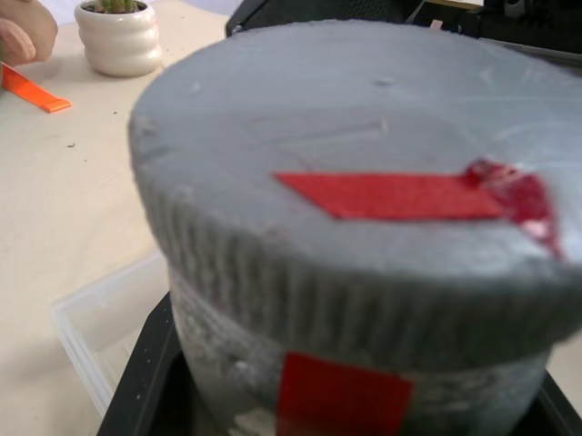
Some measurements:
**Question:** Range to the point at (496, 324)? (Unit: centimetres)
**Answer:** Around 4.6cm

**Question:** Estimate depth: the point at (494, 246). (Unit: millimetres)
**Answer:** Around 44mm

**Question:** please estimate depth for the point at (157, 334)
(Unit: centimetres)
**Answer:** Around 6.4cm

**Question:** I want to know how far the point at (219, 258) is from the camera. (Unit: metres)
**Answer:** Around 0.048m

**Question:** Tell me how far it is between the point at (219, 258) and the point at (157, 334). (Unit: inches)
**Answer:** Around 1.1in

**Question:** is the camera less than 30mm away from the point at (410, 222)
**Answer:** No

